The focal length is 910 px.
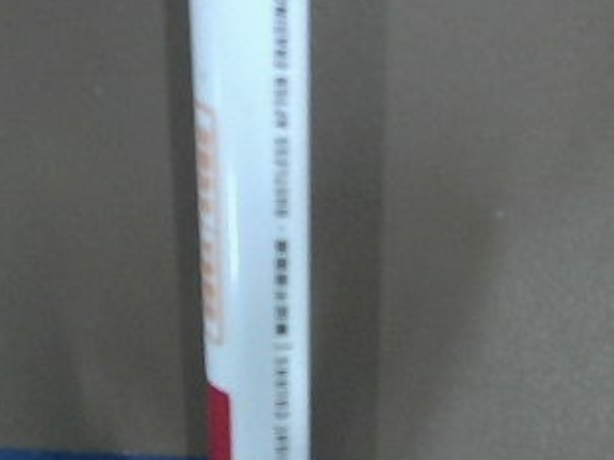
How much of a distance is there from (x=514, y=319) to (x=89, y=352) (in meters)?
0.065

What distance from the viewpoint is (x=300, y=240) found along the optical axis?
12.4 centimetres

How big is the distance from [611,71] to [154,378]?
81mm

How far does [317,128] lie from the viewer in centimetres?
13.2

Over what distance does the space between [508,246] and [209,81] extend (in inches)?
2.06

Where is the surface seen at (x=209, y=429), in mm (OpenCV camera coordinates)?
(-14, 29, 135)

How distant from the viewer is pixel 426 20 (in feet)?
0.416

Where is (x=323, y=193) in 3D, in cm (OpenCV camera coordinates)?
(0.2, -0.5, 13.5)

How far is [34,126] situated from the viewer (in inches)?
5.11

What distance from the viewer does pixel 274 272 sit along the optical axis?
0.406 ft

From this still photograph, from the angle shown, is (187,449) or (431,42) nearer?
(431,42)

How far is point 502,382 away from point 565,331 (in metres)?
0.012

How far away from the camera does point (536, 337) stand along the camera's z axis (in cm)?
14.4

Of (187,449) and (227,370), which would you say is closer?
(227,370)

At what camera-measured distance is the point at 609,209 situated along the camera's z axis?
137 millimetres

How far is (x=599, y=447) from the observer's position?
0.151 meters

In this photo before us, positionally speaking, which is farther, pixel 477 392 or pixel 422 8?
pixel 477 392

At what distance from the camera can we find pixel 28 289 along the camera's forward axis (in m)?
0.139

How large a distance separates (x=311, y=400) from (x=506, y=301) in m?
0.034

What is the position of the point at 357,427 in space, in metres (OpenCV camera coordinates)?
(0.008, 0.031, 0.149)
